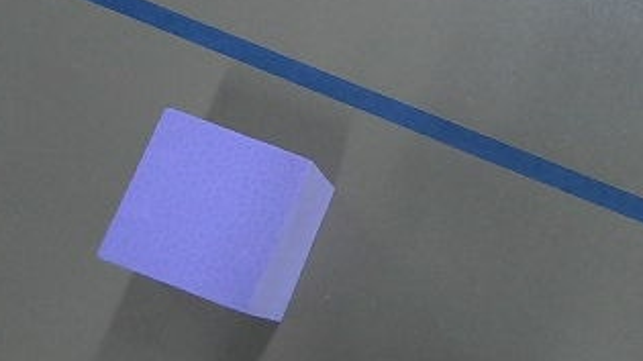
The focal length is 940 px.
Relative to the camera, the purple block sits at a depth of 351 millimeters.
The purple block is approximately 77 millimeters in width.
